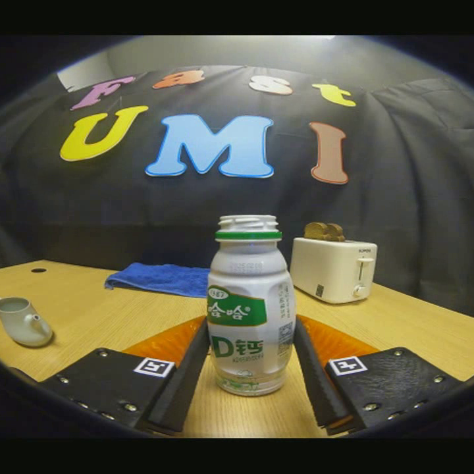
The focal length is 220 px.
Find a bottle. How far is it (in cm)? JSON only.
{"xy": [249, 282], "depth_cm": 11.6}
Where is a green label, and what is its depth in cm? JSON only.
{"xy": [235, 310], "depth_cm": 11.7}
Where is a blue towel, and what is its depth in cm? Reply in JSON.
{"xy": [164, 278], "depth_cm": 45.9}
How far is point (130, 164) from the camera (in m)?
0.506
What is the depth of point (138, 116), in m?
0.477
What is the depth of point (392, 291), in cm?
50.1
